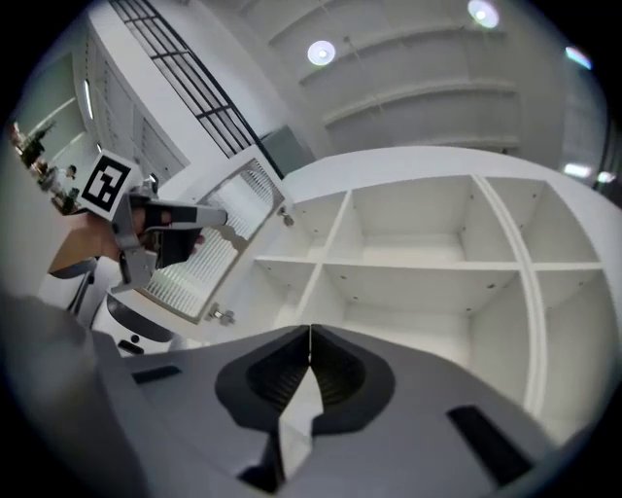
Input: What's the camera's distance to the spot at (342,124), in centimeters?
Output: ~322.3 cm
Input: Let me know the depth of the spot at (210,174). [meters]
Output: ~0.357 m
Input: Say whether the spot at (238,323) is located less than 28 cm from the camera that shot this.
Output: no
